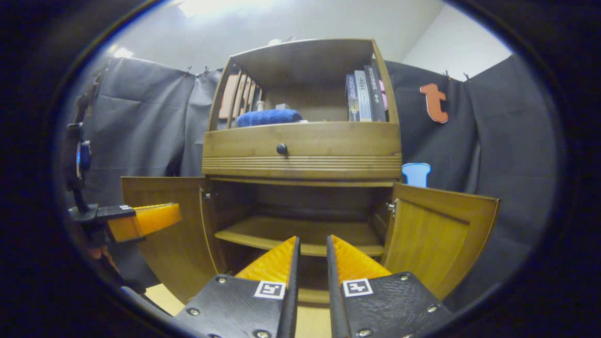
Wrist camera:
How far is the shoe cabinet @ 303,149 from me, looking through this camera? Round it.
35 centimeters.

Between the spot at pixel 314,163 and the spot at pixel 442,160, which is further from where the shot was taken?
The spot at pixel 442,160.

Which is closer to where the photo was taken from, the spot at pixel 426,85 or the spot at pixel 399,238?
The spot at pixel 399,238.

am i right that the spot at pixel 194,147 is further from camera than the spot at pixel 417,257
Yes.

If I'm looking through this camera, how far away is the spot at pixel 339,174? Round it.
33 centimeters.

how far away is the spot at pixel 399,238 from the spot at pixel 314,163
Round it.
26 centimeters.

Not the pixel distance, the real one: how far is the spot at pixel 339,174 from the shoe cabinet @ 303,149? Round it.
10 centimeters.

